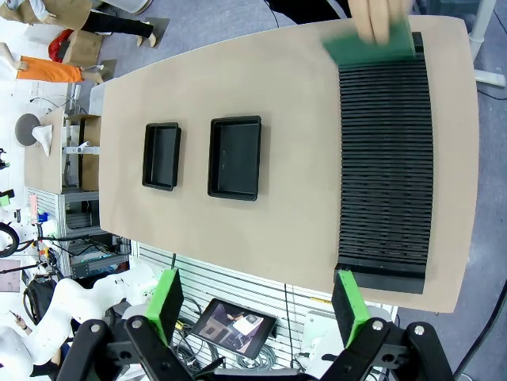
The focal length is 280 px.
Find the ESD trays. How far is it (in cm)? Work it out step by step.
Location: (234, 157)
Edges: (232, 199), (236, 117)
Size in pixels = √((236 - 232)² + (199 - 117)²) = 82 px
True size ≈ 19.1 cm
Depth = focal length × true size / size in pixels = 280 × 19.1 / 82 = 65.2 cm
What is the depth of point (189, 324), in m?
1.01
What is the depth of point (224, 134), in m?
0.69
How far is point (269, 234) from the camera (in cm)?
64.6
